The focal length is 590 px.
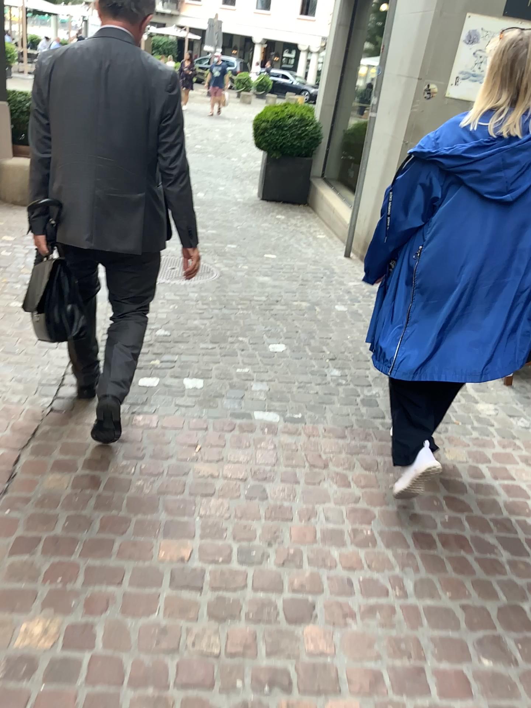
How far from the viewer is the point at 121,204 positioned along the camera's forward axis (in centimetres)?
204

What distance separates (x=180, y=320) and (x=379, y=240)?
181 cm

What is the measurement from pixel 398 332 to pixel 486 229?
0.41m

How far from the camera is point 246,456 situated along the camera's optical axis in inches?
92.1

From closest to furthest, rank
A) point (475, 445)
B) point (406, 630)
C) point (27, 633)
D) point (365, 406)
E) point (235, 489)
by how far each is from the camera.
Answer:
1. point (27, 633)
2. point (406, 630)
3. point (235, 489)
4. point (475, 445)
5. point (365, 406)

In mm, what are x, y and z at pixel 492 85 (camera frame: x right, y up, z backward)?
(680, 778, -1758)

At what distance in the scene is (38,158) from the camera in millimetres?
2031

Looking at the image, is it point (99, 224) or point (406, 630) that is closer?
point (406, 630)

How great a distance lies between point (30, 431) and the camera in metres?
2.32

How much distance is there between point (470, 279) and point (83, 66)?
139 cm

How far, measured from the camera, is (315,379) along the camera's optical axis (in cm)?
303

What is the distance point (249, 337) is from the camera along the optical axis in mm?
3424

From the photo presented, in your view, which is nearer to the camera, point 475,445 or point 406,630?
point 406,630

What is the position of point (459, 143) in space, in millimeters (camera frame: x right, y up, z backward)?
(583, 606, -1763)

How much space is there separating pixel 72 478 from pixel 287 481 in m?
0.78

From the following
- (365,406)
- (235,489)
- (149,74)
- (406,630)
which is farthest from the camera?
(365,406)

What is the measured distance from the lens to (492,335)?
185cm

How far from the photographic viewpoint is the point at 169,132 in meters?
2.06

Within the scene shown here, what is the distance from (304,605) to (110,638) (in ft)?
1.74

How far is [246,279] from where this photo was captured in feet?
14.5

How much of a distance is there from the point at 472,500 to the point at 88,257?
1678mm

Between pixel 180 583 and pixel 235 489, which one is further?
pixel 235 489

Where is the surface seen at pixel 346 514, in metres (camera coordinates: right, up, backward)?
(0.28, -0.59, -2.06)
